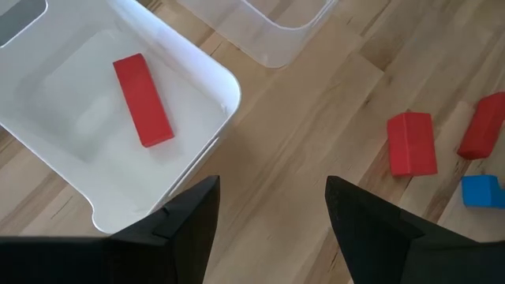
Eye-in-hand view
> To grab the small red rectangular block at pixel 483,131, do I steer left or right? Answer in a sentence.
It's right for the small red rectangular block at pixel 483,131.
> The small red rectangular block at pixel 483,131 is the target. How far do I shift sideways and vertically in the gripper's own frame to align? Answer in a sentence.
The in-plane displacement from the gripper axis to the small red rectangular block at pixel 483,131 amounts to 223 mm to the right and 20 mm down.
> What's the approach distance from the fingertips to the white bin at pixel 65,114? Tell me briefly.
Roughly 147 mm ahead of the tips.
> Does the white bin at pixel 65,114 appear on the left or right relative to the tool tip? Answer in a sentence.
For the white bin at pixel 65,114, it's left.
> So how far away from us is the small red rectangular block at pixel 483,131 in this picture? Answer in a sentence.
I'd estimate 258 mm.
